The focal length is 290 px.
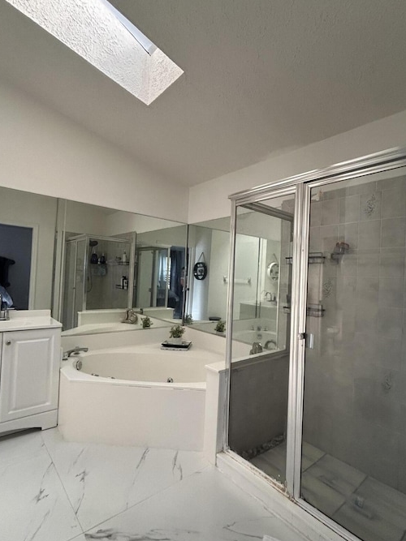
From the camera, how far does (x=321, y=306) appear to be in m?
1.75

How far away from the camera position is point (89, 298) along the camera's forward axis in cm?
289

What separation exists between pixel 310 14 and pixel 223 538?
245cm

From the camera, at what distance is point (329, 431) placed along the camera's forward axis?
179 cm

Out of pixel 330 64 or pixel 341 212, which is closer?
pixel 330 64

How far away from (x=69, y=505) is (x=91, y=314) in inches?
64.4

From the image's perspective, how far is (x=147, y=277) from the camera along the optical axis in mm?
3256

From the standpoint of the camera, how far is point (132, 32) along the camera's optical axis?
200 centimetres

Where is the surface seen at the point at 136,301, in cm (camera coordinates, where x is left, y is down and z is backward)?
(72, 34, -319)

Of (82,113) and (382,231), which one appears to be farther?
(82,113)

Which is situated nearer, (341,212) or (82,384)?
(341,212)

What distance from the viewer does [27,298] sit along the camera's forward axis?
2.55 metres

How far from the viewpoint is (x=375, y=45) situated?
133cm

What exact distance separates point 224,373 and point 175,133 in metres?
1.96

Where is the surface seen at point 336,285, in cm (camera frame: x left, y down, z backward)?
(-88, 10, -182)

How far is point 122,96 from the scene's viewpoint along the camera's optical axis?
2164 millimetres

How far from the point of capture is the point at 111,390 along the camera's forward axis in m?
2.12

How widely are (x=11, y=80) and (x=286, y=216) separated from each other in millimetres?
2331

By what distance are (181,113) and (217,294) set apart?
1713mm

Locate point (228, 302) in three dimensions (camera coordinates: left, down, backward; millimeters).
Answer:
(-189, 228, -2016)

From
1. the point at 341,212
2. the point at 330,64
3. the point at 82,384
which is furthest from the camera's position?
the point at 82,384

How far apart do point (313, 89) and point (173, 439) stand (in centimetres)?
247

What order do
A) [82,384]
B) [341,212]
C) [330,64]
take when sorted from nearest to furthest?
[330,64] → [341,212] → [82,384]
